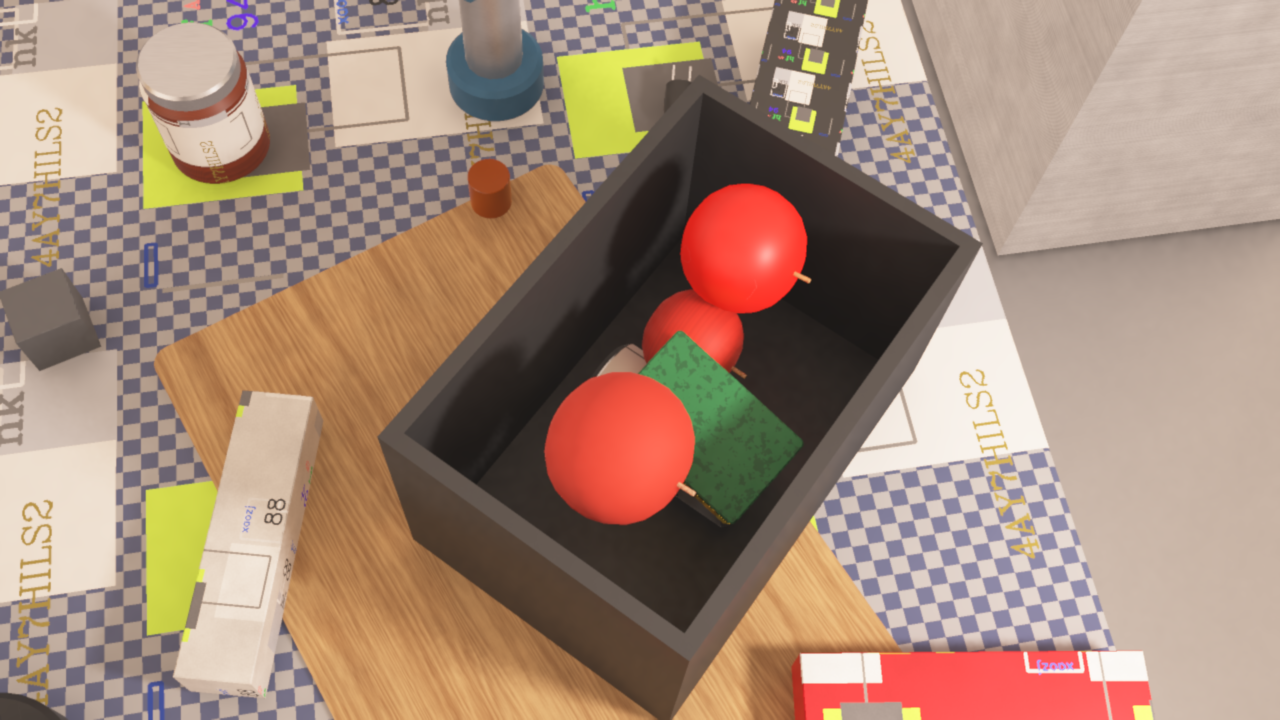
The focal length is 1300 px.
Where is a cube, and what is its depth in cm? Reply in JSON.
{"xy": [49, 319], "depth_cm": 85.2}
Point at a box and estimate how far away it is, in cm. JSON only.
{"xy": [250, 546], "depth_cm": 79.0}
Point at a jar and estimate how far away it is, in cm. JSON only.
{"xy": [203, 102], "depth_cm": 87.0}
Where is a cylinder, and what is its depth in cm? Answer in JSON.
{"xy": [489, 188], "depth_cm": 91.9}
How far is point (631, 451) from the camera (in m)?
0.661
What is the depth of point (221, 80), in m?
0.870
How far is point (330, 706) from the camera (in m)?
0.790
